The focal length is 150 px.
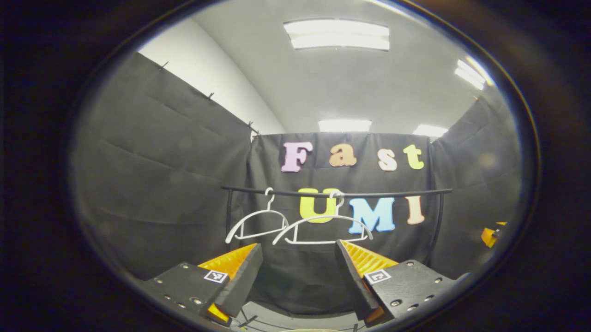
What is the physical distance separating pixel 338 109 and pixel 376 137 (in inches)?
72.87

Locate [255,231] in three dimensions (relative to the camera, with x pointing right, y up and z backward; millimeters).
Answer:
(-335, -599, -1092)

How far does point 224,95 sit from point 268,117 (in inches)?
53.21

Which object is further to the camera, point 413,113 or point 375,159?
point 413,113

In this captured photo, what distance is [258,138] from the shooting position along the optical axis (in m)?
1.55

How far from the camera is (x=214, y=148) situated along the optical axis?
1075mm

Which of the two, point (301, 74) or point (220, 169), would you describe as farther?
point (301, 74)

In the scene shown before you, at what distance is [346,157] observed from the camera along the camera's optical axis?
126.2 centimetres

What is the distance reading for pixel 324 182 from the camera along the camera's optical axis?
1247mm

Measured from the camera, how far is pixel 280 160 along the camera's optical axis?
140.5 cm

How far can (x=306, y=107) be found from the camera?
2.75 metres

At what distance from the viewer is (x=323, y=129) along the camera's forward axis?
3.28 m

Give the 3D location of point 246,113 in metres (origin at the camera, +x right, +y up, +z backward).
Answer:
(-0.687, 0.877, -1.876)

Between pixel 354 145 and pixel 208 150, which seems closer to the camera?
pixel 208 150

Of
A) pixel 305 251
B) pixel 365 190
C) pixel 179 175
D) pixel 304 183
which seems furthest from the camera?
pixel 304 183

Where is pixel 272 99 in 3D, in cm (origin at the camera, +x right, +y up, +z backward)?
(-43.0, 147.4, -249.8)

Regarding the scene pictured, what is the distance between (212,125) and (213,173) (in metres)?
0.46

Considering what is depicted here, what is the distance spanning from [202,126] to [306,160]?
38.34 inches

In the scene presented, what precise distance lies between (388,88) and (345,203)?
237.7 centimetres

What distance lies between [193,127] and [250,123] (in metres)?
0.78

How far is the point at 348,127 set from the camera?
3.03m

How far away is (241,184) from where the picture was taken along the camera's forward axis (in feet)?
4.28

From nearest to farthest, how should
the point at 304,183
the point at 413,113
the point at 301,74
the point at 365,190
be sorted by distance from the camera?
the point at 365,190
the point at 304,183
the point at 301,74
the point at 413,113
